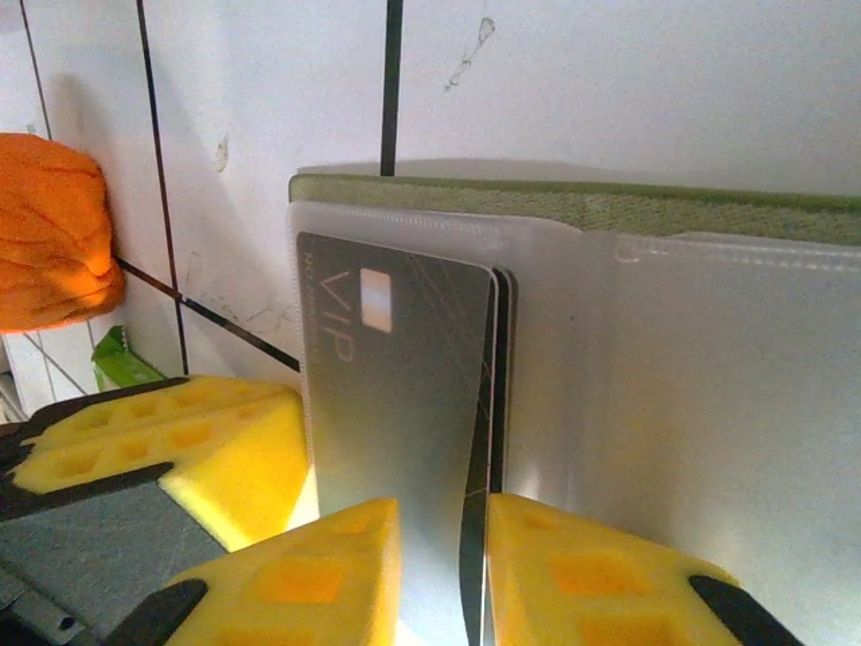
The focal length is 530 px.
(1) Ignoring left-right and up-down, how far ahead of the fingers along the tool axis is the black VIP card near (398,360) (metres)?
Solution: 0.018 metres
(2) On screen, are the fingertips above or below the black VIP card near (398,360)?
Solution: below
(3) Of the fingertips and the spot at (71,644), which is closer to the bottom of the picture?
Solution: the spot at (71,644)
